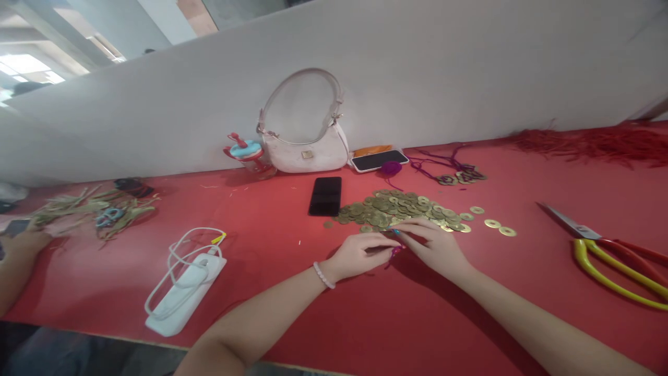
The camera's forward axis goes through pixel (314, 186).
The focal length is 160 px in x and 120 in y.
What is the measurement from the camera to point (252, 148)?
1.498 feet

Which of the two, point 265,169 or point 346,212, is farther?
point 265,169

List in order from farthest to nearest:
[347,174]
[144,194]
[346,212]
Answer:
1. [144,194]
2. [347,174]
3. [346,212]

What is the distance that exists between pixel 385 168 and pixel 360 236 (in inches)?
10.42

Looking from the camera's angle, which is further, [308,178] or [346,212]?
[308,178]

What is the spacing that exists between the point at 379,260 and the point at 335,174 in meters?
0.322

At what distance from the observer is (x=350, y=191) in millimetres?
432

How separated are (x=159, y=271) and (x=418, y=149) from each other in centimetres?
81.1

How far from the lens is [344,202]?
16.16 inches

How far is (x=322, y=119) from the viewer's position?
444 millimetres

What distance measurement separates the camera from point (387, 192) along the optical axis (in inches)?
16.09

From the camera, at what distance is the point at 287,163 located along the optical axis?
505mm

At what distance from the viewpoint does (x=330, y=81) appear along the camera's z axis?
36.4cm

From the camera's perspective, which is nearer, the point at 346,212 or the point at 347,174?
the point at 346,212

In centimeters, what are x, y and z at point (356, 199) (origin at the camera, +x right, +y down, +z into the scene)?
(10.6, 4.3, 41.0)

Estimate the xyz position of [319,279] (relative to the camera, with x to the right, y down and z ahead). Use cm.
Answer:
(0.9, 19.2, 25.4)

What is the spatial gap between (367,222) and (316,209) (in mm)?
126

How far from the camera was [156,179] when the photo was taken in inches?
29.45

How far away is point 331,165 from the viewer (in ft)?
1.576

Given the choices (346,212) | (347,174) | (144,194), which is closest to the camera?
(346,212)

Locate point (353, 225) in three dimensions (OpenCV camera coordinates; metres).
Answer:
(0.087, 0.115, 0.360)

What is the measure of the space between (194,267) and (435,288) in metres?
0.440

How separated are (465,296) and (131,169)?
1.275 m
